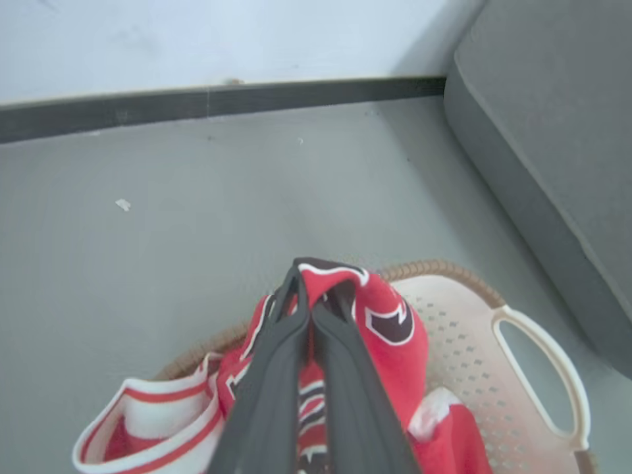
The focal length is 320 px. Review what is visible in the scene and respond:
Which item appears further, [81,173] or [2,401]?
[81,173]

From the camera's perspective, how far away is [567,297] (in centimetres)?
40.4

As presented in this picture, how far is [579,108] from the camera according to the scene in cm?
34.6

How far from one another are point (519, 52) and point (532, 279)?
0.29 metres

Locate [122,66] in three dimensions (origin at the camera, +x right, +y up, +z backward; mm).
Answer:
(-204, 180, -330)

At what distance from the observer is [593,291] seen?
0.38 meters

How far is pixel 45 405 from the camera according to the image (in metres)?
0.25

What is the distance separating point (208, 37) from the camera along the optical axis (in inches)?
13.56

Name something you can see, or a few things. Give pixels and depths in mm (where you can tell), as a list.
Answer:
- dark skirting strip (172, 111)
- grey seat (613, 197): 338 mm
- cream basket (474, 335)
- red jersey (386, 322)

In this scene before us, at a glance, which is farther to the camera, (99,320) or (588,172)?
(588,172)

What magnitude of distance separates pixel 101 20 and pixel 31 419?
0.34 m

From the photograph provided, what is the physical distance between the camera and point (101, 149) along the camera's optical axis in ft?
1.14

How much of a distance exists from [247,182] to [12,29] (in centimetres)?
24.7

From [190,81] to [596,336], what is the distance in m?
0.58

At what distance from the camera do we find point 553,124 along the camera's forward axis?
36.9 centimetres

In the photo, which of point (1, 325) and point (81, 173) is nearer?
point (1, 325)

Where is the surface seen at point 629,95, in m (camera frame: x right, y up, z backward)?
(0.321, 0.145, -0.314)

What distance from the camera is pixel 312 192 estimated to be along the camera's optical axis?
399 mm
